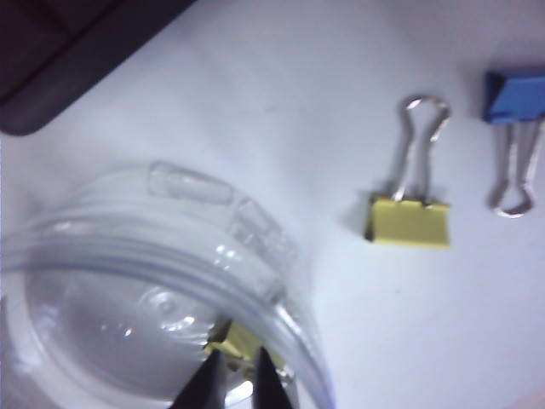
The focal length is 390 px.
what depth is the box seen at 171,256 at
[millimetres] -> 131 mm
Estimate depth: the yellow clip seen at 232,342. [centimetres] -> 13.7 cm
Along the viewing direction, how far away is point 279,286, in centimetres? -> 13.7 cm
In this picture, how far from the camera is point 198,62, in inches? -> 4.6 in
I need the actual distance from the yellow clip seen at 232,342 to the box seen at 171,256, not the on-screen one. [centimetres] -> 3.7 cm
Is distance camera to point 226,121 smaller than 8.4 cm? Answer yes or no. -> no
